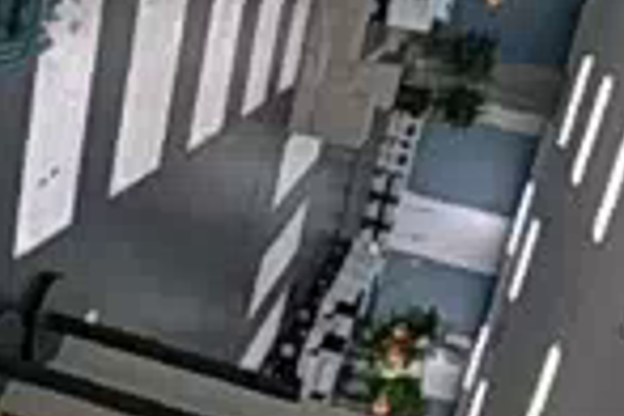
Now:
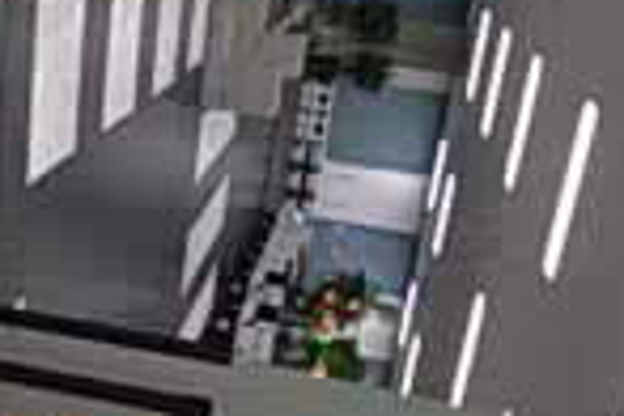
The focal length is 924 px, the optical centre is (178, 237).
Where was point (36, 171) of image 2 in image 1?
[119, 185]
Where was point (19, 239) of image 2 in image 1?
[96, 251]
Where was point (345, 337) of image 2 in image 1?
[410, 374]
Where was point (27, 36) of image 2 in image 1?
[124, 50]
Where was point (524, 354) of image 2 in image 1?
[598, 415]
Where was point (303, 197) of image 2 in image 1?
[380, 228]
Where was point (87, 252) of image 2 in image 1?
[160, 269]
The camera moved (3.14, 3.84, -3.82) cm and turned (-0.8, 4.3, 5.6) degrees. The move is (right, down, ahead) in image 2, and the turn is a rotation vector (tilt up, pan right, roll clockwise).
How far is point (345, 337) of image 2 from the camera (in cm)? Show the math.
Same point in image 1: (410, 374)
Lens distortion: small
Without the rotation = (410, 374) rotated by (0.8, -4.3, -5.6) degrees = (349, 339)
Shift in x = 349 - 345 = 4 px, too small to triangulate
Estimated depth ≈ 1187.8 cm
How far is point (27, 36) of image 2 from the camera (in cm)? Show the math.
Same point in image 1: (124, 50)
Lens distortion: small
Without the rotation = (124, 50) rotated by (0.8, -4.3, -5.6) degrees = (35, 45)
Shift in y = 45 - 36 = 9 px, too small to triangulate
Estimated depth ≈ 316.0 cm
